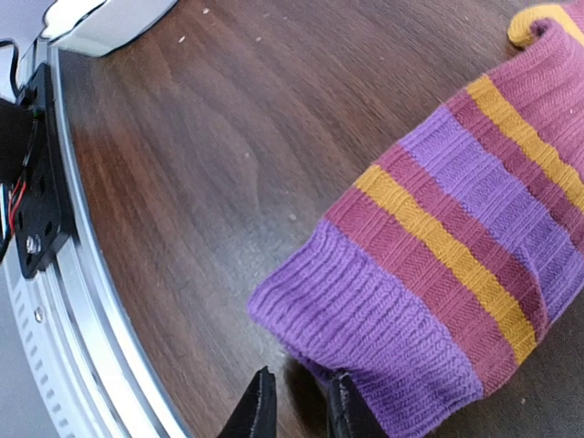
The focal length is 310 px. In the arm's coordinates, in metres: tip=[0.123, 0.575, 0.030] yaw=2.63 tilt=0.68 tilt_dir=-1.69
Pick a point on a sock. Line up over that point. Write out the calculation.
Sock: at (439, 271)
Where the gripper would land: (310, 373)
Error right in the image ≈ 0.044 m
Error up in the image ≈ 0.035 m
Image right, in the arm's axes = (cos(yaw), sin(yaw)) = (cos(2.63), sin(2.63)) = (-0.872, 0.490)
Image up, in the arm's axes = (-sin(yaw), cos(yaw)) = (-0.490, -0.872)
Move = error right * image right + error up * image up = 0.044 * (-0.872, 0.490) + 0.035 * (-0.490, -0.872) = (-0.056, -0.009) m
Target = tip + move = (0.123, 0.575) + (-0.056, -0.009) = (0.067, 0.566) m
Length of the move = sqrt((-0.056)^2 + (-0.009)^2) = 0.057 m
Lined up before moving (within 0.02 m)? 0.057 >= 0.02, so no
